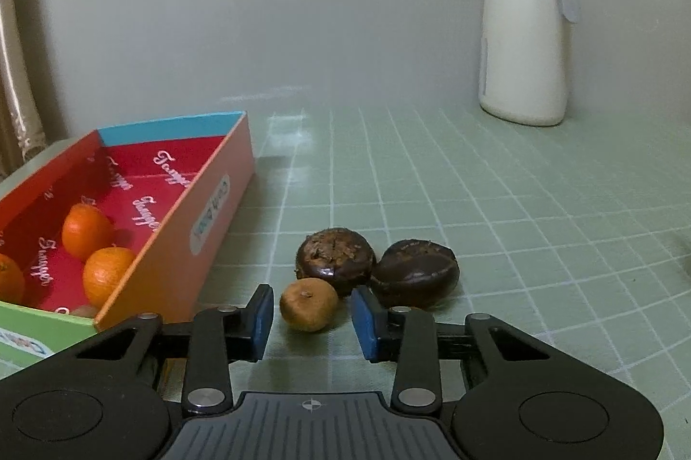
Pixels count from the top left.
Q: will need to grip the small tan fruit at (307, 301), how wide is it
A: 2.6 centimetres
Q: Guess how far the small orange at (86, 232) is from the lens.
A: 20.4 centimetres
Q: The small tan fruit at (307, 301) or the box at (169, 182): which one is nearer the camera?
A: the small tan fruit
